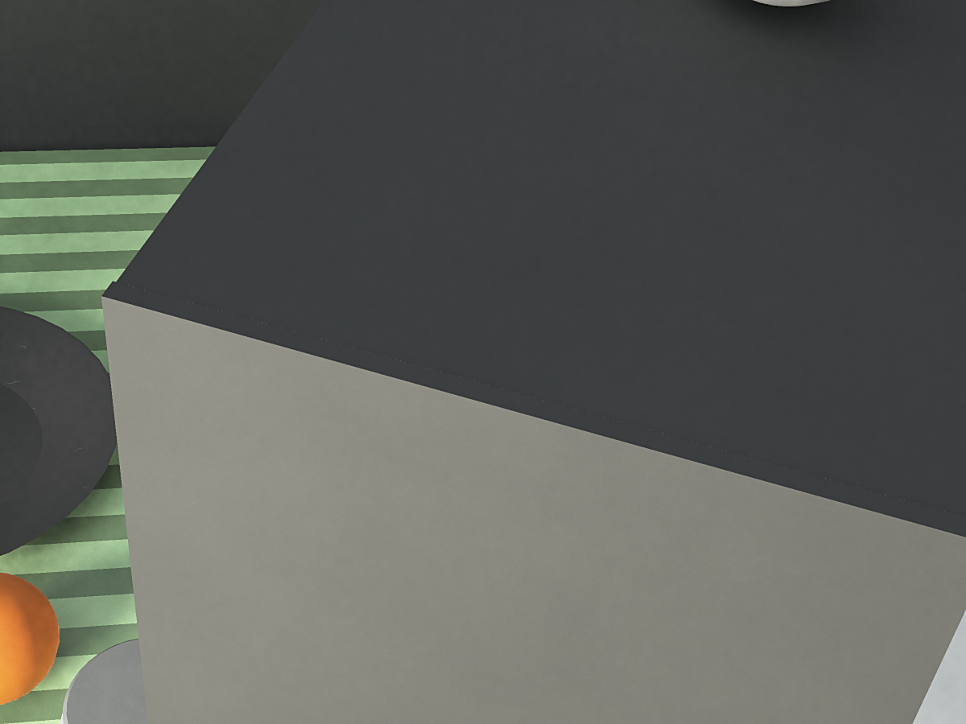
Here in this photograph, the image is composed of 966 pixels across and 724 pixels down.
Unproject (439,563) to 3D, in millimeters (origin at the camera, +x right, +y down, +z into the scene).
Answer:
(-10, 47, 381)

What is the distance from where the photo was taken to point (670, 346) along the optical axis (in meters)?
0.359

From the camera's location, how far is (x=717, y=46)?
0.447 metres

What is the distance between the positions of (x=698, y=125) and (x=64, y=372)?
2.581 ft

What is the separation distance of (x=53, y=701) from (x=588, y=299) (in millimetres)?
681

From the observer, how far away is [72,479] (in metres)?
1.055

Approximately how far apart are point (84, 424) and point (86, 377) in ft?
0.132

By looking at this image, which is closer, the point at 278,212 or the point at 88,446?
the point at 278,212

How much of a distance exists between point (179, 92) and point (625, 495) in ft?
3.453

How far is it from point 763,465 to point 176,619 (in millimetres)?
174

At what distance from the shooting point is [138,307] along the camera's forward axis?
35.4cm

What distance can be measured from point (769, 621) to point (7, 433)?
829 millimetres

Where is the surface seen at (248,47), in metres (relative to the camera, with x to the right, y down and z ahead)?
(-0.188, -0.252, 1.311)

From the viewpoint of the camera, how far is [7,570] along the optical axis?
40.10 inches

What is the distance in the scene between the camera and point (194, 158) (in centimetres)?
133.1

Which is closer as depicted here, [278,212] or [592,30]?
[278,212]

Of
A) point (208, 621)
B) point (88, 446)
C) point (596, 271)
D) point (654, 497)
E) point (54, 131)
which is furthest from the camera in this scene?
point (54, 131)

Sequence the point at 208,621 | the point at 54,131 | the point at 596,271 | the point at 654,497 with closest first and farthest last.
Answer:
the point at 654,497
the point at 596,271
the point at 208,621
the point at 54,131

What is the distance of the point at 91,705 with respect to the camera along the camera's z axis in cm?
79.8

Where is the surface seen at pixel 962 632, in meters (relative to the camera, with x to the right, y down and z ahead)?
(0.636, 0.359, 2.167)

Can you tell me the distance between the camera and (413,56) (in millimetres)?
432

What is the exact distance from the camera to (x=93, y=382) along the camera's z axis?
111.3 centimetres

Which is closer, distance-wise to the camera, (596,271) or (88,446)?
(596,271)
